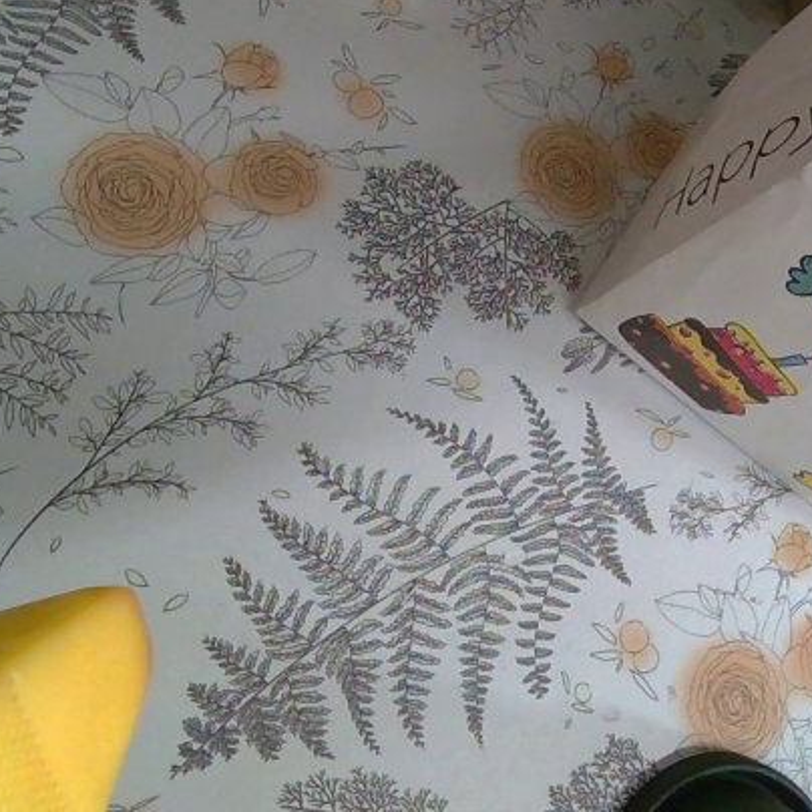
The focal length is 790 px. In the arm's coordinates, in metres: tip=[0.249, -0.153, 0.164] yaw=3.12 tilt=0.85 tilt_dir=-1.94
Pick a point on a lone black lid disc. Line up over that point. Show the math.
Lone black lid disc: pixel (718, 782)
Going straight down, the gripper lands at: (346, 608)
Gap right in the picture: about 0.118 m
Gap up in the picture: about -0.053 m
Picture right, in the arm's axes = (cos(yaw), sin(yaw)) = (cos(3.12), sin(3.12)) = (-1.000, 0.022)
Picture up, in the arm's axes = (-sin(yaw), cos(yaw)) = (-0.022, -1.000)
Move = gap right * picture right + gap up * picture up = 0.118 * (-1.000, 0.022) + (-0.053) * (-0.022, -1.000) = (-0.117, 0.056) m
Target = tip + move = (0.249, -0.153) + (-0.117, 0.056) = (0.132, -0.097) m
Distance to move = sqrt((-0.117)^2 + 0.056^2) = 0.130 m
Lined up already (within 0.02 m)? 0.130 >= 0.02, so no
